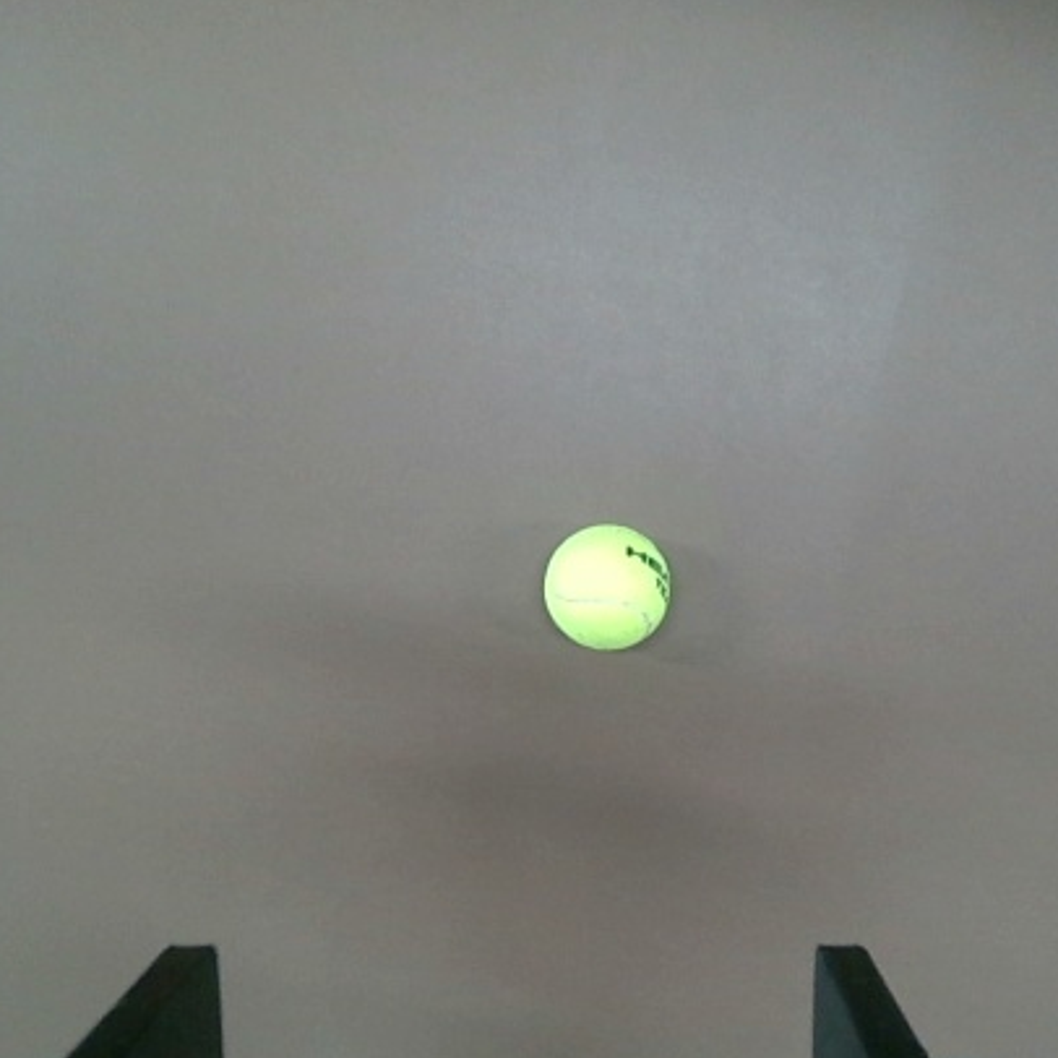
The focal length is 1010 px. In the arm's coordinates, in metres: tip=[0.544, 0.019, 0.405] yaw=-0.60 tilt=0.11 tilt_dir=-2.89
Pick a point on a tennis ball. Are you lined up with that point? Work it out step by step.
Tennis ball: pixel (608, 569)
Spot straight below the gripper: (612, 586)
Offset right in the image ≈ -0.002 m
Offset up in the image ≈ 0.008 m
Image right, in the arm's axes = (cos(yaw), sin(yaw)) = (cos(-0.60), sin(-0.60)) = (0.825, -0.565)
Image up, in the arm's axes = (-sin(yaw), cos(yaw)) = (0.565, 0.825)
Move = offset right * image right + offset up * image up = -0.002 * (0.825, -0.565) + 0.008 * (0.565, 0.825) = (0.003, 0.008) m
Target = tip + move = (0.544, 0.019) + (0.003, 0.008) = (0.547, 0.027) m
Distance to move = sqrt(0.003^2 + 0.008^2) = 0.009 m
Lined up (within 0.02 m)? 0.009 < 0.02, so yes
